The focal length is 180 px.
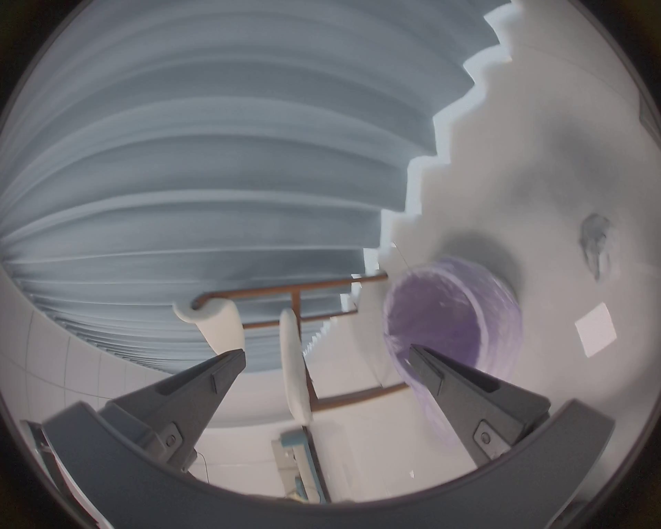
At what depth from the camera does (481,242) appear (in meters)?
0.361

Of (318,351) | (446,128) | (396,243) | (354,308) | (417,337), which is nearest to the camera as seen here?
(417,337)

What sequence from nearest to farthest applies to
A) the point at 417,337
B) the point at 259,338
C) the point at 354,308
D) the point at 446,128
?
the point at 417,337 < the point at 446,128 < the point at 354,308 < the point at 259,338

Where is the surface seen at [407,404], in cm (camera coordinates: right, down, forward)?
(30.2, 54.8, 55.3)

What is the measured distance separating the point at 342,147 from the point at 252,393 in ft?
13.653

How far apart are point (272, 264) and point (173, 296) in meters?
0.494

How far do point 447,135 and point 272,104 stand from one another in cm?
47.7

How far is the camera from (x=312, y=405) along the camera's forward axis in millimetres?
364

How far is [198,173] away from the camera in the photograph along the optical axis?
1.057 feet

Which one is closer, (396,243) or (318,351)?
(396,243)

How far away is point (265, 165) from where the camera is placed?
1.253ft

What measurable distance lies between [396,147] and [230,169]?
0.444m

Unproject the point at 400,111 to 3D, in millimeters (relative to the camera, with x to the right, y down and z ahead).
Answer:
(179, -387, 350)

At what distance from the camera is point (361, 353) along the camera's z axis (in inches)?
36.51

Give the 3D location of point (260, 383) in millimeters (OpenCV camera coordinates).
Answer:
(-1414, 2409, 3084)

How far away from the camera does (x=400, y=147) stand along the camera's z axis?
0.431 m

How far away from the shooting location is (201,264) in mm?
581

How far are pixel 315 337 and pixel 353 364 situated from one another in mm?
780

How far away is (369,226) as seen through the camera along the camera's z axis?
2.243 feet

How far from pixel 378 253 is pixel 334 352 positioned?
2.971 feet

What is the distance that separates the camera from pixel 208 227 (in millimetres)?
466

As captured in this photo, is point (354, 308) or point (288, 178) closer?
point (288, 178)

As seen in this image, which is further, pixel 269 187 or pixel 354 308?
pixel 354 308
